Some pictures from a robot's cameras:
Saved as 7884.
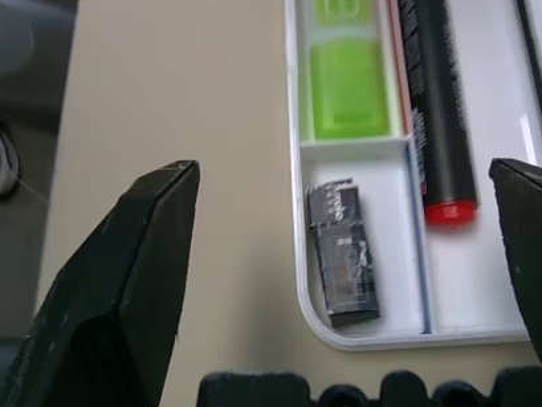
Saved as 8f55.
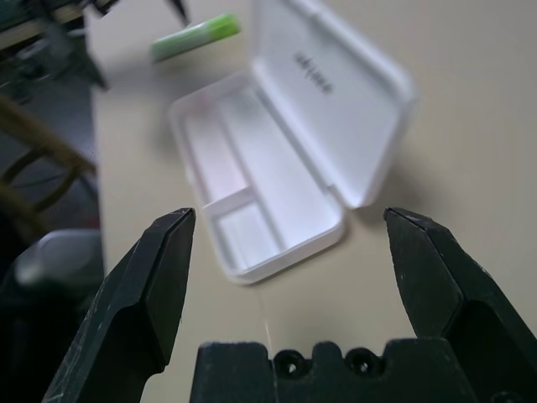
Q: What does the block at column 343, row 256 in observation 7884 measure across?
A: 15mm
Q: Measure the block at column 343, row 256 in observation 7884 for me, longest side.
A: 40mm
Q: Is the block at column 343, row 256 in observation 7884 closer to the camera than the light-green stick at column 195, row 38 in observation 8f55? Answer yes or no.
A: yes
